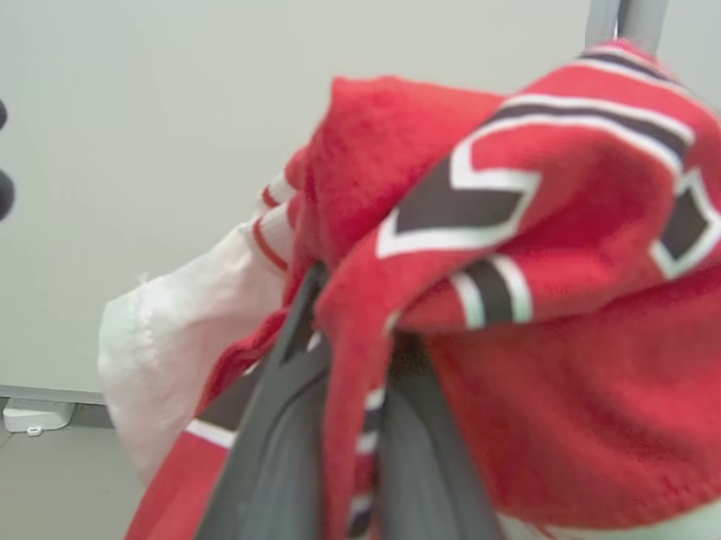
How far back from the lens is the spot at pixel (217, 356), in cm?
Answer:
Its depth is about 12.3 cm.
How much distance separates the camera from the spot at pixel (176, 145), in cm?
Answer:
The spot at pixel (176, 145) sits about 68.2 cm away.
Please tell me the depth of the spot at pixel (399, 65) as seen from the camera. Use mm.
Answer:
623 mm or so.
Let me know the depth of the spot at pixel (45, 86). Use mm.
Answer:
660 mm or so.
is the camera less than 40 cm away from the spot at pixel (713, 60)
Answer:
Nope.
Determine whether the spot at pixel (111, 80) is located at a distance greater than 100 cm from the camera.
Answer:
Nope.
